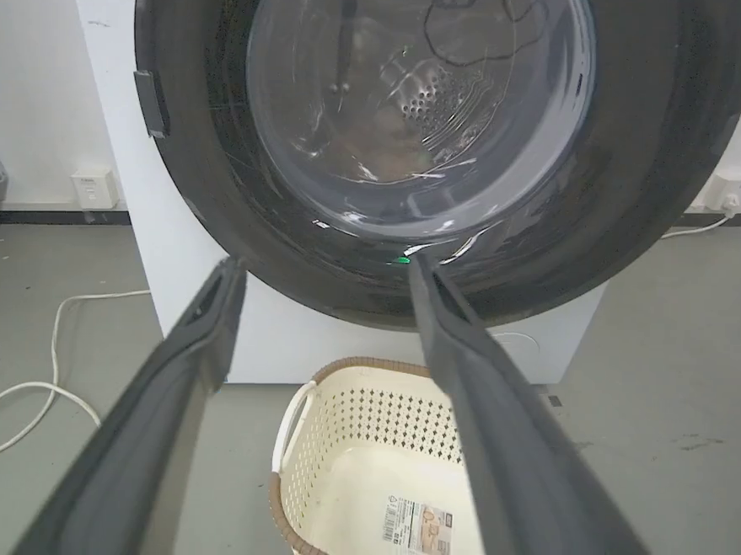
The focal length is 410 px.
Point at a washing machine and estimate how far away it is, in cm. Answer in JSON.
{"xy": [382, 105], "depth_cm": 44.9}
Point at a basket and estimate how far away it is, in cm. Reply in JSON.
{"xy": [371, 486], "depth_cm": 54.4}
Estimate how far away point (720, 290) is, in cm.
89.2
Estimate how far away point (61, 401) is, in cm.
66.0
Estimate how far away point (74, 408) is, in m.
0.647
